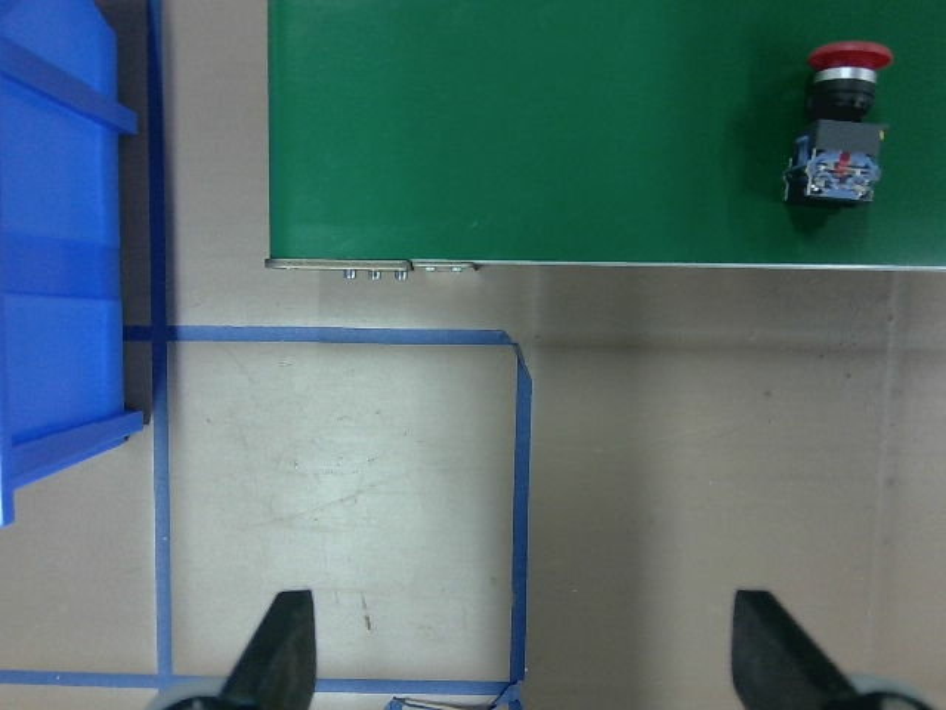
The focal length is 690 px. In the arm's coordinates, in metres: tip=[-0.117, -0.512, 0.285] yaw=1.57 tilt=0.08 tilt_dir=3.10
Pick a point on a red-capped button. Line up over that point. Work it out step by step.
Red-capped button: pixel (868, 55)
Spot straight below the gripper: (498, 432)
Error right in the picture ≈ 0.188 m
Error up in the picture ≈ 0.201 m
Picture right, in the arm's axes = (cos(yaw), sin(yaw)) = (cos(1.57), sin(1.57)) = (0.001, 1.000)
Picture up, in the arm's axes = (-sin(yaw), cos(yaw)) = (-1.000, 0.001)
Move = error right × picture right + error up × picture up = 0.188 × (0.001, 1.000) + 0.201 × (-1.000, 0.001) = (-0.201, 0.188) m
Goal = tip + move = (-0.117, -0.512) + (-0.201, 0.188) = (-0.318, -0.324) m
Length of the move = √((-0.201)² + 0.188²) = 0.275 m
Lined up to begin with (within 0.02 m)? 0.275 ≥ 0.02, so no
